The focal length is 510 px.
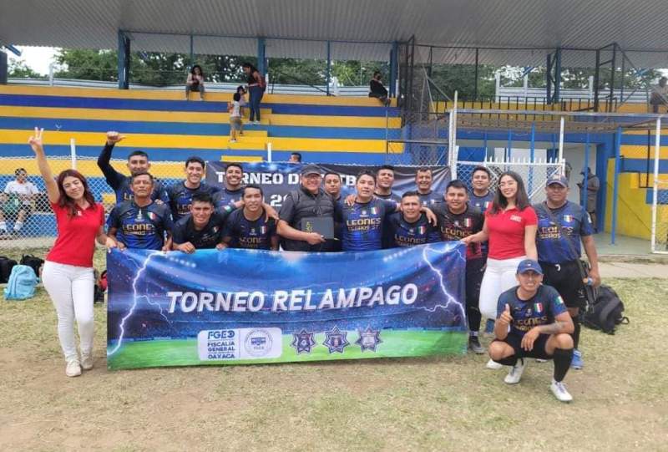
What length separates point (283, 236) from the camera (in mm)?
4746

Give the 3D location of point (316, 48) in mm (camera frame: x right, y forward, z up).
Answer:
(-650, 18328, 6443)

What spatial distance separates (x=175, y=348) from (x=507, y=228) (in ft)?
9.94

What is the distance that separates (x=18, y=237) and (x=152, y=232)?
790cm

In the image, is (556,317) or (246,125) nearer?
(556,317)

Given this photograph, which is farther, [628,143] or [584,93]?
[584,93]

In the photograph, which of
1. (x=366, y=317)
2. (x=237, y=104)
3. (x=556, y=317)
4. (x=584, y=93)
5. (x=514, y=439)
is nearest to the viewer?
(x=514, y=439)

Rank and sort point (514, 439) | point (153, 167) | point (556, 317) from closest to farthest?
point (514, 439)
point (556, 317)
point (153, 167)

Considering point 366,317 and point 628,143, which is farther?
point 628,143

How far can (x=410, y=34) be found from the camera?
16141 millimetres

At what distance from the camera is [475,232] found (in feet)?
15.9

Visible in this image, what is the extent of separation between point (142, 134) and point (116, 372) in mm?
12414

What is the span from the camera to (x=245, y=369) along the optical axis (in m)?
4.38

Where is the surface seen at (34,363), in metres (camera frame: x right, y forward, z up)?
(-2.68, 4.53, -1.23)

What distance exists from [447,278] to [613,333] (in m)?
2.32

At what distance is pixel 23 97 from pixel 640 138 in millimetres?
19975

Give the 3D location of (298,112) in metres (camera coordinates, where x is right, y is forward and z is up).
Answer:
(-1.18, 16.89, 3.79)

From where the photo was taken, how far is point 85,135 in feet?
50.4

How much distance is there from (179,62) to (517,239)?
126ft

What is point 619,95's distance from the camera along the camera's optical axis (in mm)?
21750

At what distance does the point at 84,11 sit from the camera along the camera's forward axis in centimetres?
1478

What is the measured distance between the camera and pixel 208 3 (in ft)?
46.1

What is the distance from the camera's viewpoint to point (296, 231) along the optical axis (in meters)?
4.66
